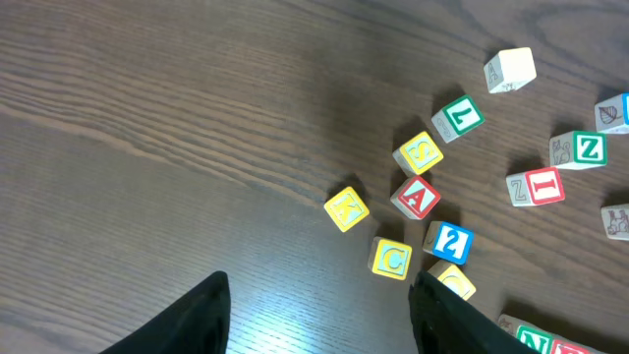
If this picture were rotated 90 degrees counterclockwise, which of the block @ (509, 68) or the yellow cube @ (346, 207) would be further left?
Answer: the block
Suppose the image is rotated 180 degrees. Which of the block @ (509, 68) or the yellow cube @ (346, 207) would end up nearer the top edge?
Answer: the yellow cube
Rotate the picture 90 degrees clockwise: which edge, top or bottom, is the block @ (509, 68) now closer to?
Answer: bottom
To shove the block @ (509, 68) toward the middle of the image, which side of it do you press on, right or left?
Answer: right
